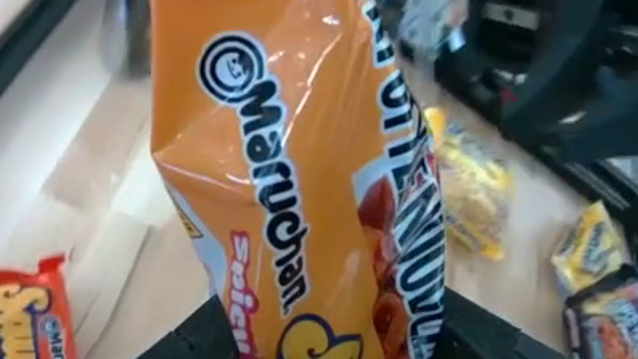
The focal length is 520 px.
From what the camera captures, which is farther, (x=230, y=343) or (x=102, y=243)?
(x=102, y=243)

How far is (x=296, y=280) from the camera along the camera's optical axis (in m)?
0.070

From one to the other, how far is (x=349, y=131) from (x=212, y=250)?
25 millimetres

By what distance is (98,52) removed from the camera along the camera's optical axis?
38.3 cm

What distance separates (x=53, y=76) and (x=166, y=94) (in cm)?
33.7

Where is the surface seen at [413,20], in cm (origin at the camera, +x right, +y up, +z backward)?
(10.6, 18.0, -60.5)

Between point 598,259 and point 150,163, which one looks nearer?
point 150,163

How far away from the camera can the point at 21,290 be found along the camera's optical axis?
10.38 inches

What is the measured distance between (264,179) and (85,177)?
31.3 cm

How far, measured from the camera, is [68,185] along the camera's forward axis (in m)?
0.333

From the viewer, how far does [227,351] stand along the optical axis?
0.068 meters

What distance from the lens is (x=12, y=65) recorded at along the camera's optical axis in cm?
33.6

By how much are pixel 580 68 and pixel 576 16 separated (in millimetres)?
26

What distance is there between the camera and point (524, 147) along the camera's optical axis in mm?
675

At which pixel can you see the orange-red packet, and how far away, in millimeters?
(319, 337), 72 millimeters

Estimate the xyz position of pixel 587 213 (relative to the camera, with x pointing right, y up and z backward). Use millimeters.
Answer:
(327, -42, -656)

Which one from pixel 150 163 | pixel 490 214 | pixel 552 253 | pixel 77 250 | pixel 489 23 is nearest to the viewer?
pixel 489 23

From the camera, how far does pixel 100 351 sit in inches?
12.03
